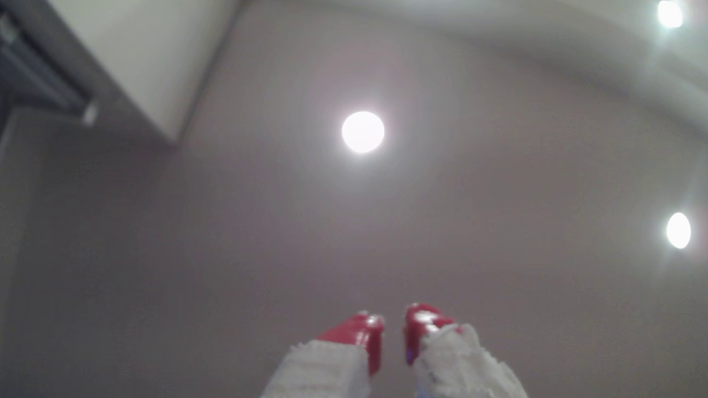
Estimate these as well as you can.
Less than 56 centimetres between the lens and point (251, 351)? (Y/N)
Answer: N.
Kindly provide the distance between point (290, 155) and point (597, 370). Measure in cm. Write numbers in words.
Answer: Seventy-six centimetres.
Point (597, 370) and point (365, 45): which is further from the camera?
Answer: Point (365, 45).
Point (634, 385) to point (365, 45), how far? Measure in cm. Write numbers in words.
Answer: Ninety-four centimetres.
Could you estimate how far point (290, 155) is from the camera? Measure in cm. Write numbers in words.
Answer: Ninety-seven centimetres.
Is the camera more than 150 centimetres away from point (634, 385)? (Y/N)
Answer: N.
